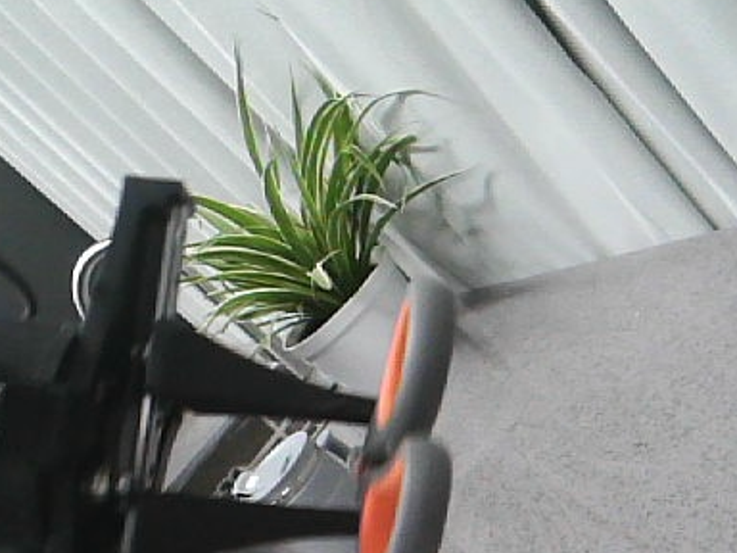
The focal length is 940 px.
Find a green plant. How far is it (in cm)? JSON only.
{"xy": [281, 265], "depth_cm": 107.3}
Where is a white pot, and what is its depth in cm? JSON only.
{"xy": [350, 348], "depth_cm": 110.1}
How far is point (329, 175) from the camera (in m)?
1.048
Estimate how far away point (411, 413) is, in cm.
21.9
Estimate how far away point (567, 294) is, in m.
1.003
